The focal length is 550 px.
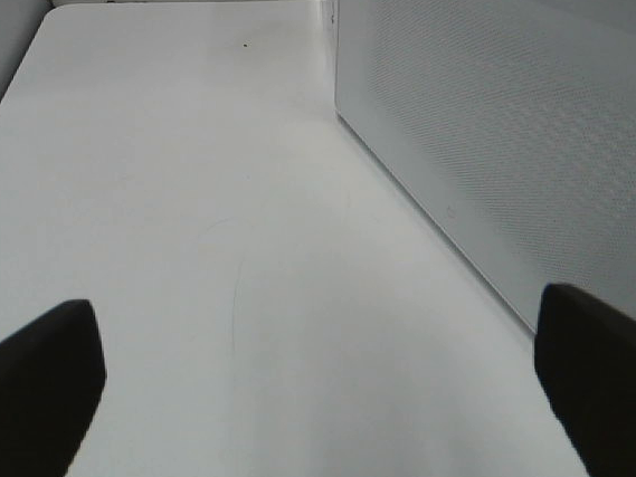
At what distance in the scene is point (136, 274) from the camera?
1.448ft

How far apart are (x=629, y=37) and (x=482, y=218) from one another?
0.574ft

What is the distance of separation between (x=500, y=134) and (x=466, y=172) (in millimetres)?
52

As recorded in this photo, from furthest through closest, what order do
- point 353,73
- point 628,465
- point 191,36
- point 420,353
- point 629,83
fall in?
point 191,36 → point 353,73 → point 420,353 → point 629,83 → point 628,465

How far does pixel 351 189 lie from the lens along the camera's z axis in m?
0.50

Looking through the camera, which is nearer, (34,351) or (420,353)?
(34,351)

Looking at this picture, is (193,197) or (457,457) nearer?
(457,457)

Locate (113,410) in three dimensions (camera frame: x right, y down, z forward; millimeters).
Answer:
(-135, 113, 375)

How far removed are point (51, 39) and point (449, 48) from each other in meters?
0.51

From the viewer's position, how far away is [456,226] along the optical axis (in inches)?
17.23

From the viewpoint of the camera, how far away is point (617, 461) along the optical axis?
0.10 m

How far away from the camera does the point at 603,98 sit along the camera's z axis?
26.9cm

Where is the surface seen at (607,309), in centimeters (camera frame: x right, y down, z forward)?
(5.5, 1.4, 10.6)

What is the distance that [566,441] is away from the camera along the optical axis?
362 mm

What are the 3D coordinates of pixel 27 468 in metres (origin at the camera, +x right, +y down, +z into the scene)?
(-0.049, 0.038, 0.095)

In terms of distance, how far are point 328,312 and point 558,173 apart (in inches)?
7.50

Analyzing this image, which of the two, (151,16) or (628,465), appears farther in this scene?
(151,16)

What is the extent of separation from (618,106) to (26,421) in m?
0.27

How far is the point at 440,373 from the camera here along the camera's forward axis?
0.39 metres

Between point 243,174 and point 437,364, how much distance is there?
242mm

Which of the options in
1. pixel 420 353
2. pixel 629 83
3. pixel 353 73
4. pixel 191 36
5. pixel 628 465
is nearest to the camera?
pixel 628 465

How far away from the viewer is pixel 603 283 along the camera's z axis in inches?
12.48

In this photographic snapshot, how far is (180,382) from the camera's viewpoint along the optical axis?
386 mm
